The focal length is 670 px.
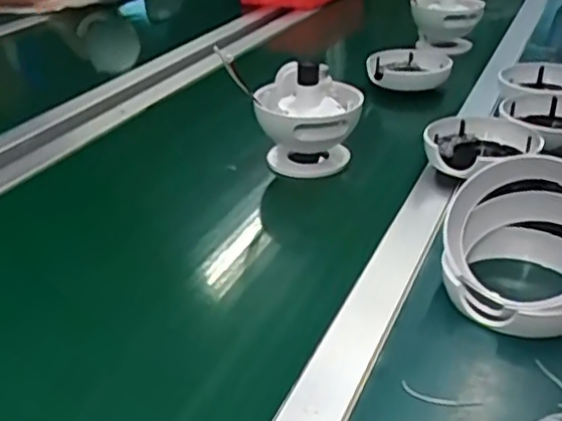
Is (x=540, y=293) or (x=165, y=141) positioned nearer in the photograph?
(x=540, y=293)

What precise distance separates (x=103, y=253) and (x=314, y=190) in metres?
0.273

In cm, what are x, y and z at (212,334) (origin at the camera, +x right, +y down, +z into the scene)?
(-8.6, 15.6, 84.8)

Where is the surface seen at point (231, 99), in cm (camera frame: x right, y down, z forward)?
(-5.3, -11.8, 71.8)

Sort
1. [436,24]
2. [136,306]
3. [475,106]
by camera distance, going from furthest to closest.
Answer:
1. [436,24]
2. [475,106]
3. [136,306]

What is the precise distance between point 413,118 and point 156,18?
1.389 meters

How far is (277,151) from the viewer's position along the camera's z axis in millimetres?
774

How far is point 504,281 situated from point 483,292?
6.5 cm

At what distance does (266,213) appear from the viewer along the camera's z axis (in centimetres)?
76.1

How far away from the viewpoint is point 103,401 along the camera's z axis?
0.877 m

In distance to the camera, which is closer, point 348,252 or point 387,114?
point 348,252

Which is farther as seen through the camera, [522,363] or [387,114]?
[387,114]

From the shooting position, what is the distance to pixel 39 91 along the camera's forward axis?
1762 millimetres

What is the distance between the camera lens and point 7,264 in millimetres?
833

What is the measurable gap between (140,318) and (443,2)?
0.703 metres

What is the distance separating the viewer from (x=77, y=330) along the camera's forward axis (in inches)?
33.61

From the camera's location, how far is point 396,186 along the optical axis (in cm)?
75.6

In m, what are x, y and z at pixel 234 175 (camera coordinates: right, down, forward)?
(-0.053, -0.040, 0.769)

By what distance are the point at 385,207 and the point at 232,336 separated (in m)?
0.257

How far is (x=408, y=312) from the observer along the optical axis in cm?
52.1

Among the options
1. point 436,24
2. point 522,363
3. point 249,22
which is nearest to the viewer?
point 522,363

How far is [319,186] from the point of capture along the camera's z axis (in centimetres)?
75.5

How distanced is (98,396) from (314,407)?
53.0 centimetres
